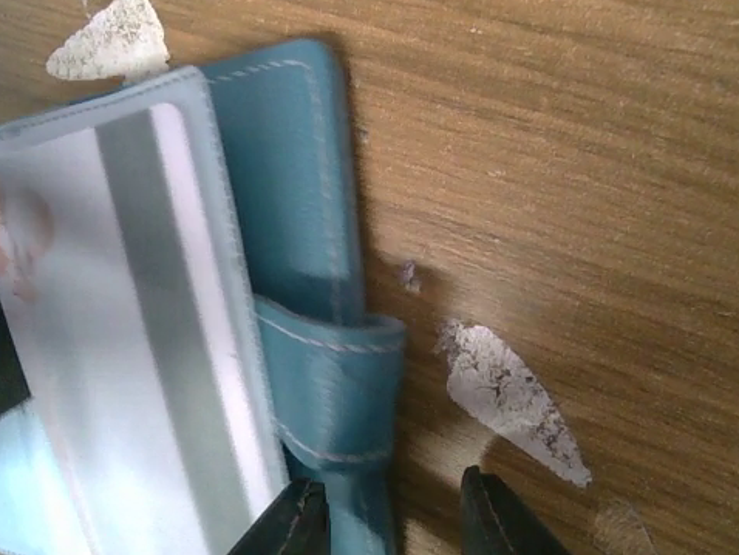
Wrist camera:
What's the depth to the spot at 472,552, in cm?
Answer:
8.4
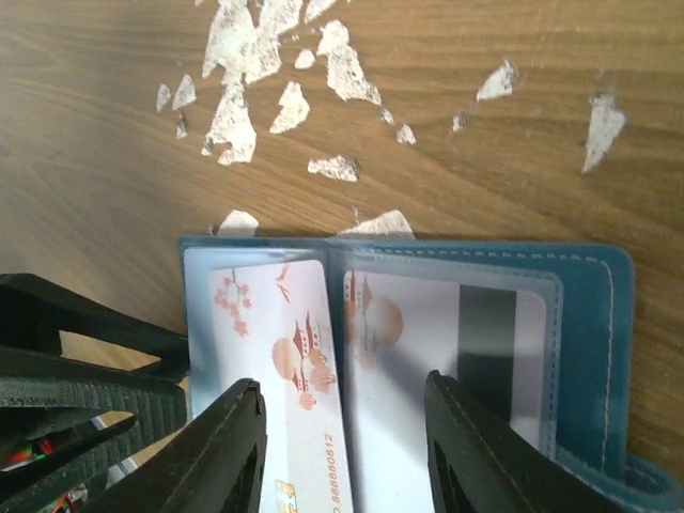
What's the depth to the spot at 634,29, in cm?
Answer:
7.8
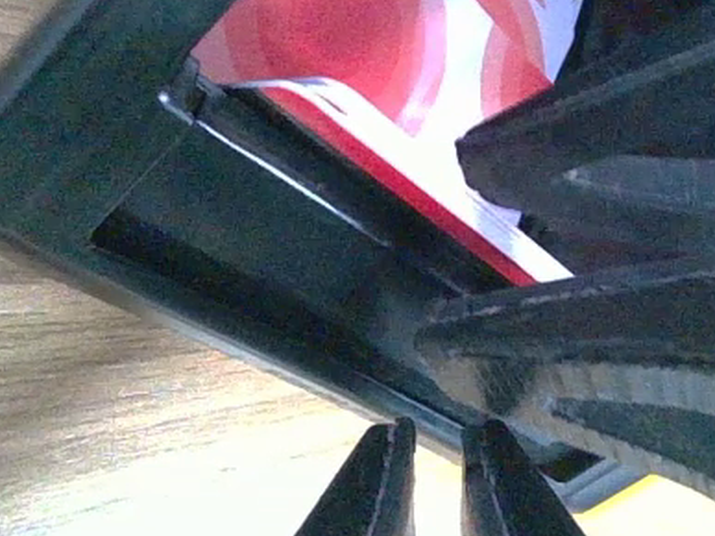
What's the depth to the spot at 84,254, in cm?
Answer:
7.5
